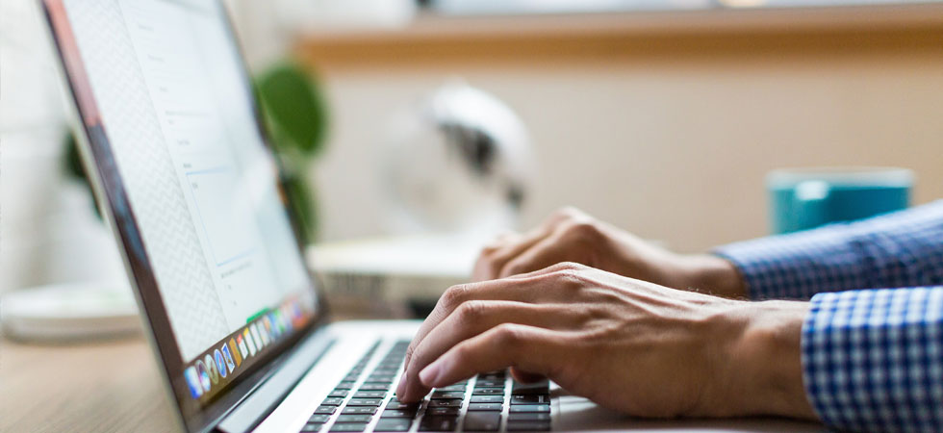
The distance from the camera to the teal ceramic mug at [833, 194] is 71.0cm.
